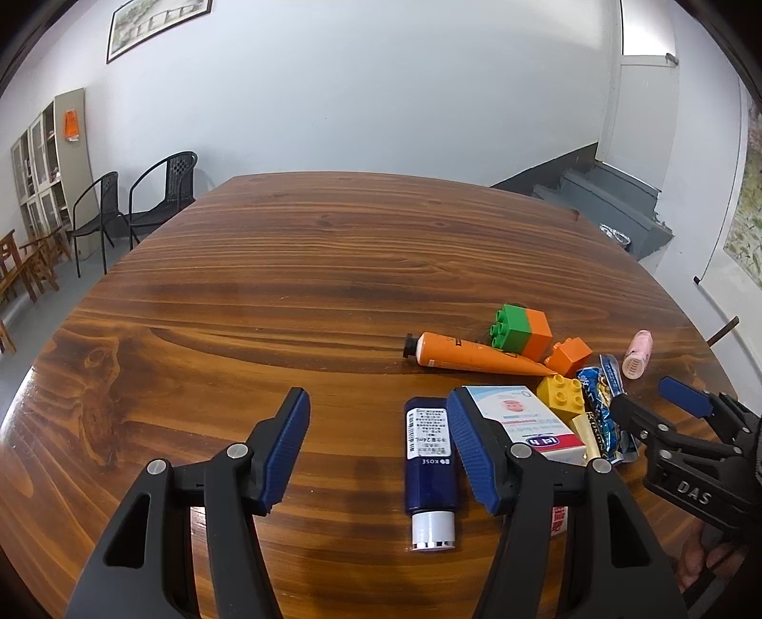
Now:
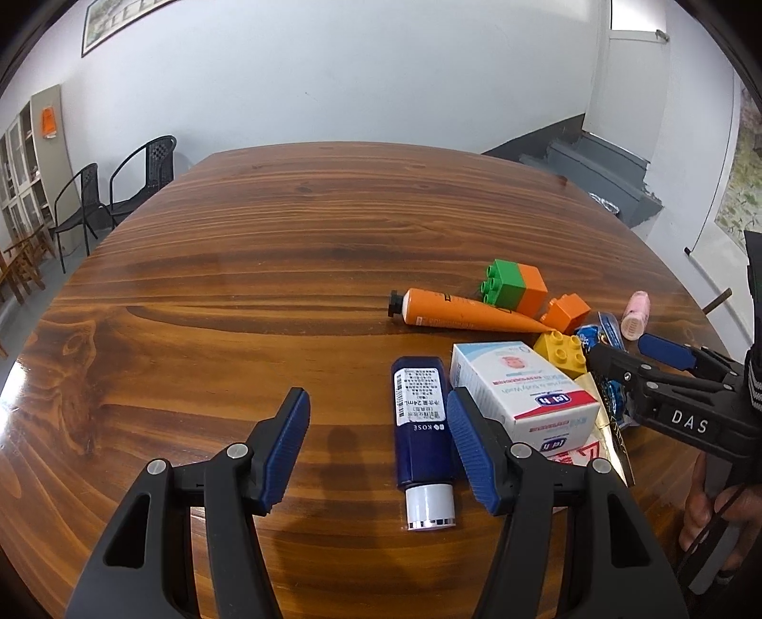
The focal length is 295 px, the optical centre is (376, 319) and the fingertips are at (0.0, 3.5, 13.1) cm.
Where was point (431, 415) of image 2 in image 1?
[438, 451]
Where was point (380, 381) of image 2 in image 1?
[393, 418]
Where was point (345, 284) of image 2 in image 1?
[363, 324]
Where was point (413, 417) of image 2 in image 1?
[422, 452]
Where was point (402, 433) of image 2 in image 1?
[411, 465]
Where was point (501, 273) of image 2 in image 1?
[509, 318]
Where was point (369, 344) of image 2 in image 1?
[384, 383]
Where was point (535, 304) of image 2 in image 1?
[539, 348]
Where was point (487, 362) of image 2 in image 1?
[490, 404]
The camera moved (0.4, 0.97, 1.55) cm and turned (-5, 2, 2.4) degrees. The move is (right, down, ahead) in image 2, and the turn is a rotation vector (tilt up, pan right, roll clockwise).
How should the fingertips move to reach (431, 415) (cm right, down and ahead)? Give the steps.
In image 1: (438, 451)
Lens distortion: small
Corrected for the turn = (438, 451) rotated by (5, -2, -2.4) degrees = (430, 418)
Shift in y = 418 − 415 = 3 px, too small to triangulate
Depth by eye ≈ 12.7 cm
Right of the camera ≈ 2.5 cm
Down from the camera ≈ 4.3 cm
From the fingertips = (right, down, depth) − fingertips = (2.5, 4.3, 12.7) − (0.0, 3.5, 13.1) = (2.5, 0.8, -0.4) cm
Between the fingers? maybe
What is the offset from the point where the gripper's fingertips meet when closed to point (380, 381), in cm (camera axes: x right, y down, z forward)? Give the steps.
In image 1: (393, 418)
Lens distortion: small
Corrected for the turn = (393, 418) rotated by (5, -2, -2.4) degrees = (386, 389)
Shift in y = 389 − 381 = 8 px, too small to triangulate
Depth by eye ≈ 16.3 cm
Right of the camera = (x − centre x) × depth / focal length = (380 − 376) × 16.3 / 295 = 0.2 cm
Down from the camera = (y − centre y) × depth / focal length = (381 − 319) × 16.3 / 295 = 3.4 cm
From the fingertips = (right, down, depth) − fingertips = (0.2, 3.4, 16.3) − (0.0, 3.5, 13.1) = (0.2, -0.1, 3.2) cm
Between the fingers? no
